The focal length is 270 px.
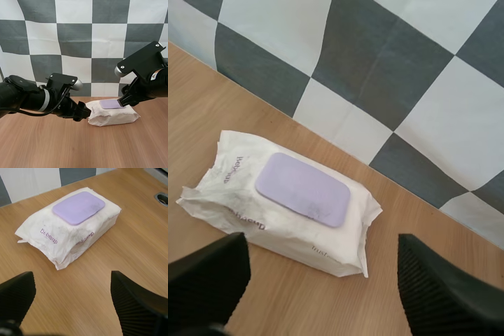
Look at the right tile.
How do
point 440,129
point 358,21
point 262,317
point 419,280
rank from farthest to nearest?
point 440,129
point 358,21
point 262,317
point 419,280

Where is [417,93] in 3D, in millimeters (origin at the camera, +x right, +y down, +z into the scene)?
(109, -100, 357)

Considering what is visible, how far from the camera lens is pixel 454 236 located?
47.3 cm

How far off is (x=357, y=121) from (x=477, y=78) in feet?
0.630

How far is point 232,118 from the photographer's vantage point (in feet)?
1.427

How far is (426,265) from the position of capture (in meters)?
0.083

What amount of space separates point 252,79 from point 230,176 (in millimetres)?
206

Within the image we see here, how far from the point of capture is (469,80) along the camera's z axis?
12.53 inches

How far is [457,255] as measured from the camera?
1.480 ft

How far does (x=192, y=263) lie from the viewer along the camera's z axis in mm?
84

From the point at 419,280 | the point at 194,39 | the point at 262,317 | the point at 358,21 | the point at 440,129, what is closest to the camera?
the point at 419,280

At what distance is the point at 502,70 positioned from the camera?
29.7 centimetres

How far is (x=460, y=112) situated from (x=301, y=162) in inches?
8.57

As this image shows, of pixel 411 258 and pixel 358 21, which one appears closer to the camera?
pixel 411 258

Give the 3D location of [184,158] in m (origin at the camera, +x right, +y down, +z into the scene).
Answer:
(-0.201, -0.013, 0.373)

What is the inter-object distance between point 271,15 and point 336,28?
10.5 centimetres

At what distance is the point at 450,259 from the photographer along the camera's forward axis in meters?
0.441

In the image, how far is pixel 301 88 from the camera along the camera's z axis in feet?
1.461

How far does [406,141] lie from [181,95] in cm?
35.1

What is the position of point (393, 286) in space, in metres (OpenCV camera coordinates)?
(0.082, 0.169, 0.381)

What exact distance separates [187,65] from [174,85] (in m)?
0.052

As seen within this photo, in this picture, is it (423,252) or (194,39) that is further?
(194,39)

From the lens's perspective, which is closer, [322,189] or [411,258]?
[411,258]
